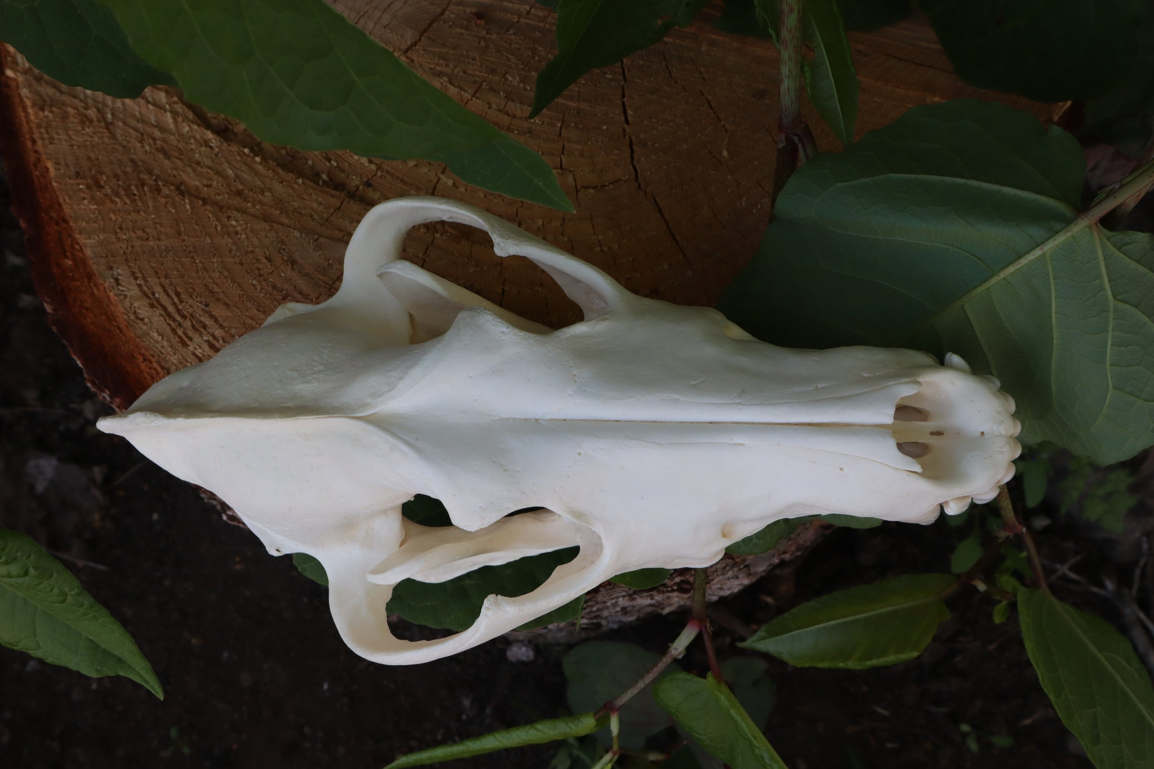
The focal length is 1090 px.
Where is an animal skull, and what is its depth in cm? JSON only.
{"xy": [549, 432], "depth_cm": 27.8}
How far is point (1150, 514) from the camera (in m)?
0.524
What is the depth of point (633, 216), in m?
0.361
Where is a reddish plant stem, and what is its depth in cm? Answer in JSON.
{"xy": [1025, 536], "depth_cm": 39.5}
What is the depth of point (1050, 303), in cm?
30.9
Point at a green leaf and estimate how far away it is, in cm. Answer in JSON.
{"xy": [860, 625], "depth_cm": 38.3}
